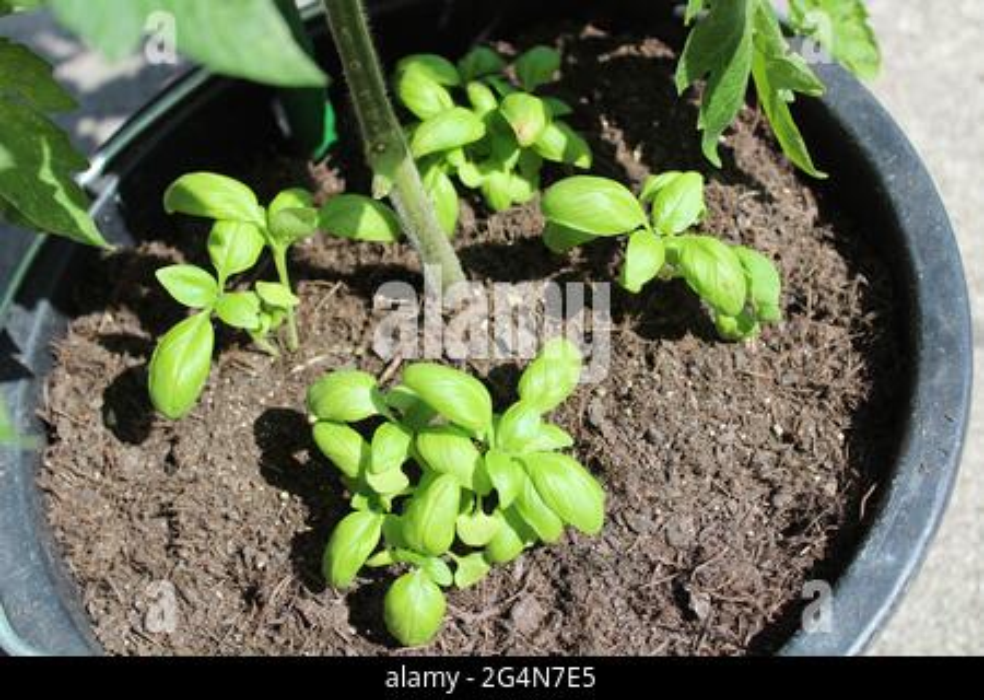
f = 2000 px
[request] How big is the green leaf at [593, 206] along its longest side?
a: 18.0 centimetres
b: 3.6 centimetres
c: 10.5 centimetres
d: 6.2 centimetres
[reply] b
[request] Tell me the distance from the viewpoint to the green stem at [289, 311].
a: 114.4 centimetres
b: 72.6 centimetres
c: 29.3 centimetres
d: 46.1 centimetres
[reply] b
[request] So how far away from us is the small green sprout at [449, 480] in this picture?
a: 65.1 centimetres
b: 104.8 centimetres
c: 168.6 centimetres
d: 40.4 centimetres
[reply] a
